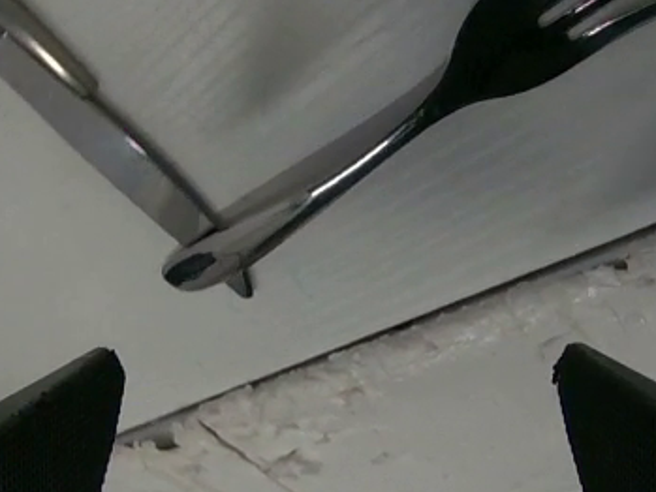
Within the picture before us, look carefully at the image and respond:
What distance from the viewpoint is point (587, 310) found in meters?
0.180

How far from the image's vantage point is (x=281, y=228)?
0.607 ft

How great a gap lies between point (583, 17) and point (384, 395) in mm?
129

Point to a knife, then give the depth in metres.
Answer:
[17,64], 0.169 metres

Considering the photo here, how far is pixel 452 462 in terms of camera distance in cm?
24.5

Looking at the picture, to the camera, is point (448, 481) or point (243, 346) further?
point (448, 481)

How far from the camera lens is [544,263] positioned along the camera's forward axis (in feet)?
0.591

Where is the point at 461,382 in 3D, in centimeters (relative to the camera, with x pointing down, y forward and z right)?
(3.9, 21.2, 3.9)

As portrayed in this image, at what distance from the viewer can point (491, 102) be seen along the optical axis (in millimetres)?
152

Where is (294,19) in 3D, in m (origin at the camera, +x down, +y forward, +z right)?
(-0.045, 0.148, -0.007)

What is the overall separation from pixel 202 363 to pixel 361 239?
0.086m

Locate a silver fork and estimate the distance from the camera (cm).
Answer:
(485,83), 14.6 cm

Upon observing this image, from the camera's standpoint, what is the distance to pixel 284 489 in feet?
0.929

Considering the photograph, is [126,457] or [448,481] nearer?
[448,481]

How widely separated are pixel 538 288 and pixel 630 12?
7.3 cm

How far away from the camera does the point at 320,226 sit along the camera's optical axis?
0.188 m

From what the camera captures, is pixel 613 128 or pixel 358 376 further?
pixel 358 376

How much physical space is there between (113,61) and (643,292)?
0.435 ft

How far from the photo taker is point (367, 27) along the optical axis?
14.6 cm
